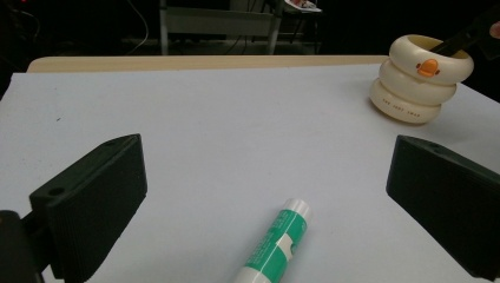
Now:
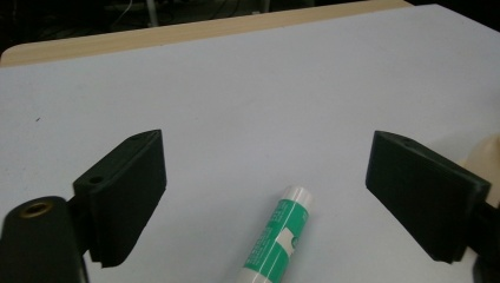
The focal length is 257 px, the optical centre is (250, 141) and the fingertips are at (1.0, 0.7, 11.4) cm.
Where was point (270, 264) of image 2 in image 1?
[271, 265]
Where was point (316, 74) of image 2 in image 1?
[317, 109]
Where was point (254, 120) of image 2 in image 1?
[258, 142]
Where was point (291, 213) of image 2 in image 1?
[292, 221]
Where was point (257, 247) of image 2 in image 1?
[258, 249]
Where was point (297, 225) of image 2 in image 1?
[297, 234]
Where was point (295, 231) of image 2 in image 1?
[294, 239]
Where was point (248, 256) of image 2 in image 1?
[248, 257]
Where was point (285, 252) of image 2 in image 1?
[285, 257]
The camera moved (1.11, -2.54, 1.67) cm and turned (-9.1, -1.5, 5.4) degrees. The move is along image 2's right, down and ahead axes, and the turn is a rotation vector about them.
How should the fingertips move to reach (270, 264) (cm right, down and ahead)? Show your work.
In image 1: (271, 265)
Lens distortion: small
Without the rotation = (271, 265) rotated by (9.1, 1.5, -5.4) degrees = (285, 216)
Shift in y = 216 - 264 = -48 px
Pixels from centre = 216 - 141 = 75 px
Depth = (focal length * move down - pixels from centre * move ahead) / shift = (257 * (-2.54) - 75 * 1.67) / (-48) = (-652.78 - 125.25) / (-48) = -778.03 / (-48) = 16.2 cm
Right of the camera = (x - centre x) * depth / focal length = (270 - 250) * 16.2 / 257 = 1.3 cm
Down from the camera = (y - centre y) * depth / focal length = (264 - 141) * 16.2 / 257 = 7.8 cm
From the fingertips = (right, down, depth) - fingertips = (1.3, 7.8, 16.2) - (1.0, 0.7, 11.4) = (0.3, 7.1, 4.8) cm
Would closing now pinch that exact spot? no
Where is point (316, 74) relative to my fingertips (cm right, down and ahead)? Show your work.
In image 1: (317, 109)
Lens distortion: small
Without the rotation = (317, 109) rotated by (9.1, 1.5, -5.4) degrees = (321, 59)
Shift in y = 59 - 74 = -15 px
Pixels from centre = 59 - 141 = -82 px
Depth = (focal length * move down - pixels from centre * move ahead) / shift = (257 * (-2.54) - (-82) * 1.67) / (-15) = (-652.78 - (-136.94)) / (-15) = -515.84 / (-15) = 34.4 cm
Right of the camera = (x - centre x) * depth / focal length = (316 - 250) * 34.4 / 257 = 8.8 cm
Down from the camera = (y - centre y) * depth / focal length = (74 - 141) * 34.4 / 257 = -9.0 cm
From the fingertips = (right, down, depth) - fingertips = (8.8, -9.0, 34.4) - (1.0, 0.7, 11.4) = (7.8, -9.7, 23.0) cm
Would closing now pinch that exact spot? no
